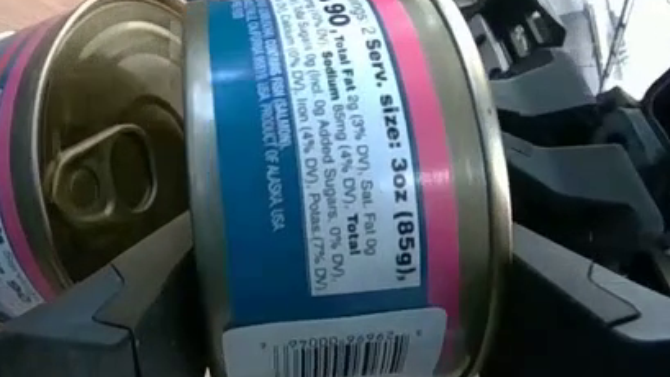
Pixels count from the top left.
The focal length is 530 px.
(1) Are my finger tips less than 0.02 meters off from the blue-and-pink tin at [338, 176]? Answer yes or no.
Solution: no
